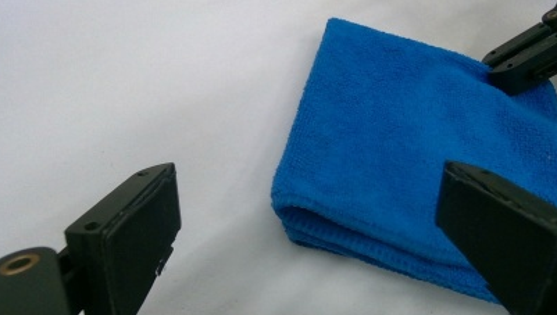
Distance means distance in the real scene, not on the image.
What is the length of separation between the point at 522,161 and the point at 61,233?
23.8cm

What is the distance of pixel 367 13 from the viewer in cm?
24.7

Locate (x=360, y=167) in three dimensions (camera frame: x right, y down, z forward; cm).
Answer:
(4.1, 0.5, 15.0)

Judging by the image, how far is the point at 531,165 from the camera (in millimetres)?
167

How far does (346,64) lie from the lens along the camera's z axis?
0.187 metres

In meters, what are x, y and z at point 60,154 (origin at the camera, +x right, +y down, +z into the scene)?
(-0.112, -0.001, 0.153)

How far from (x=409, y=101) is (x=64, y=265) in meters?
0.178

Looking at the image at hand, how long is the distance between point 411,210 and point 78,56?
8.45 inches

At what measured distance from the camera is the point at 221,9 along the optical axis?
23.1cm

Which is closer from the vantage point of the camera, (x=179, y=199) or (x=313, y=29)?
(x=179, y=199)

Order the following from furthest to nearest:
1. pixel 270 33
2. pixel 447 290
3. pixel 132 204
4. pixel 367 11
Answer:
pixel 367 11 > pixel 270 33 > pixel 447 290 > pixel 132 204

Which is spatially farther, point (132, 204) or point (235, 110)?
point (235, 110)

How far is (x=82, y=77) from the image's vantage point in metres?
0.181

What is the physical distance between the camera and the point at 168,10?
0.735 feet

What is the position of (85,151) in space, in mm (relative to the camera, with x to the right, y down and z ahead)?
(-100, -3, 155)

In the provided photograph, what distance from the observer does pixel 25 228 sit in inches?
5.20

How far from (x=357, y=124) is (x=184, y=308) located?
12.2cm

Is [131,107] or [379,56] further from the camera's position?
[379,56]

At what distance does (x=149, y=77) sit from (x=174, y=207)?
0.419ft

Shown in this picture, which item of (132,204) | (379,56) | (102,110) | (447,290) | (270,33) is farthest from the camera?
(270,33)

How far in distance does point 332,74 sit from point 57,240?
16.3 cm

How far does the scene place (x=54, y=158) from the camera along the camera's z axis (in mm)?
151

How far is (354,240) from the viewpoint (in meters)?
0.132
